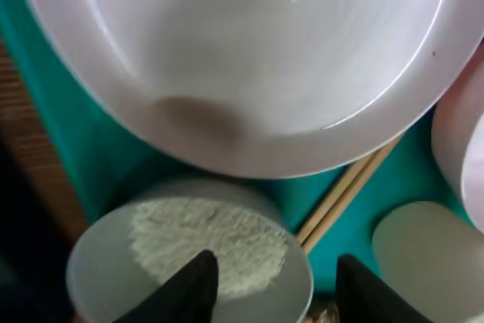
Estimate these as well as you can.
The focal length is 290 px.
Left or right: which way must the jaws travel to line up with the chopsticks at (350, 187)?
The chopsticks at (350, 187)? right.
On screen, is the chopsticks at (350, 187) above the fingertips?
Yes.
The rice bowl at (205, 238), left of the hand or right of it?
Looks like left.
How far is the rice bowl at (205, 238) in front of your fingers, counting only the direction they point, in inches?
Around 3 inches to go.
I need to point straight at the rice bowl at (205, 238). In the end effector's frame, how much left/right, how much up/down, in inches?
In gripper coordinates, pointing the fingers straight at the rice bowl at (205, 238) calls for a shift of 2 inches left and 2 inches down.
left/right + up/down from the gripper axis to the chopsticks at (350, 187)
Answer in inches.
It's 2 inches right and 1 inch down in the gripper's frame.
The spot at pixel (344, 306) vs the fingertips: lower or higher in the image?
The spot at pixel (344, 306) is lower in the image.
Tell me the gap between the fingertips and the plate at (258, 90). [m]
0.09 meters in a straight line.
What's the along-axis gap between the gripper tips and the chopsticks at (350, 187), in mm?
Roughly 88 millimeters ahead of the tips.
